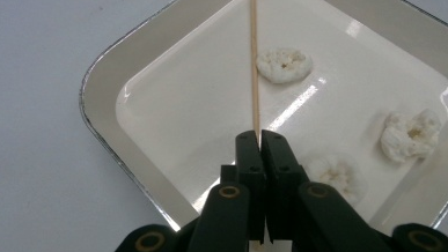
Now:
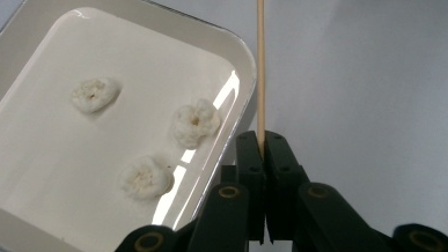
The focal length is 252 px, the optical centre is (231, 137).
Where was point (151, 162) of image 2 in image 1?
[352, 163]
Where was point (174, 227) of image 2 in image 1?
out of view
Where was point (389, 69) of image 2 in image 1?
out of view
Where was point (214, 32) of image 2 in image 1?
out of view
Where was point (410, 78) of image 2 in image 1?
out of view
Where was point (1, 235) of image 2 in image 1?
[150, 184]
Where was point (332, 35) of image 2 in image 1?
out of view
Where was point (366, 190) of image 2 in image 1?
out of view
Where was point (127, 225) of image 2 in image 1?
hidden
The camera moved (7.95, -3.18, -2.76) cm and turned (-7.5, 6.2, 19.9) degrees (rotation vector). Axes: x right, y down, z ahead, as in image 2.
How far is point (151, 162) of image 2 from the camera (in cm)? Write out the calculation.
In image 1: (352, 163)
Lens distortion: small
With the camera's turn undone = (352, 163) rotated by (7.5, -6.2, -19.9) degrees = (317, 94)
Shift in x = 317 - 151 = 166 px
Pixels from centre = 317 - 231 = 86 px
Depth = (focal length × move right - pixels from centre × move ahead) / shift = (252 × 7.95 - 86 × (-2.76)) / 166 = (2003.4 - (-237.36)) / 166 = 2240.76 / 166 = 13.5 cm
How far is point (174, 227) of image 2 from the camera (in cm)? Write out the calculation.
In image 1: out of view, so can't triangulate
Depth ≈ 13.6 cm
